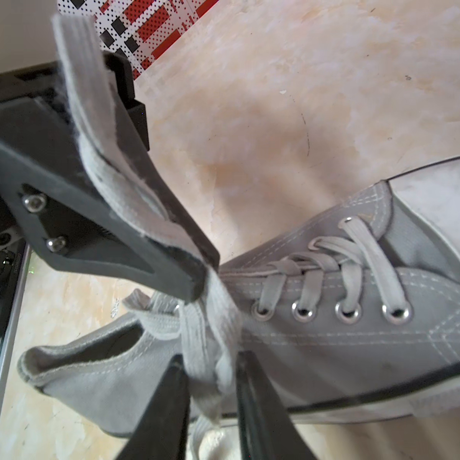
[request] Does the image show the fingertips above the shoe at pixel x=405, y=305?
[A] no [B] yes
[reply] [A]
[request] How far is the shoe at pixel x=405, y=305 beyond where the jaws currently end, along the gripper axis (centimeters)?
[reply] 1.0 centimeters
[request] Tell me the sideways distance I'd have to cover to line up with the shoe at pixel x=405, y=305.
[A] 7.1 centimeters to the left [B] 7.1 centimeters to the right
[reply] [B]
